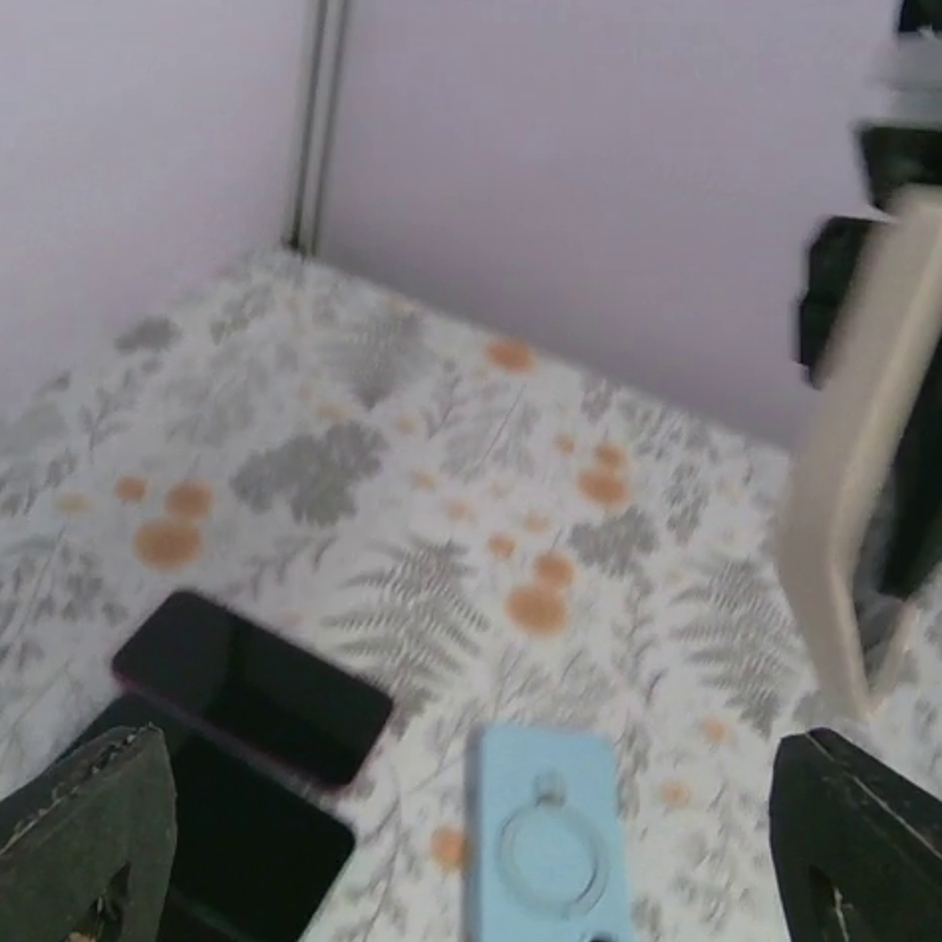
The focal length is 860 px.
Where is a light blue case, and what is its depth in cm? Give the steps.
Location: (545, 883)
Endpoints: (471, 834), (621, 834)
Size in the image = 621 − 471 = 150 px
True size ≈ 7.9 cm
Distance from the camera = focal length × true size ÷ size in the image = 860 × 7.9 ÷ 150 = 45.3 cm
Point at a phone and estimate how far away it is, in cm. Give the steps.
Location: (205, 664)
Endpoints: (140, 630), (369, 750)
Size in the image = √((369 − 140)² + (750 − 630)²) = 259 px
True size ≈ 14.3 cm
Distance from the camera = focal length × true size ÷ size in the image = 860 × 14.3 ÷ 259 = 47.5 cm
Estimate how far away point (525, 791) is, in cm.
45.5
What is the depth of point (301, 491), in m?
0.600
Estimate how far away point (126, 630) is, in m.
0.487
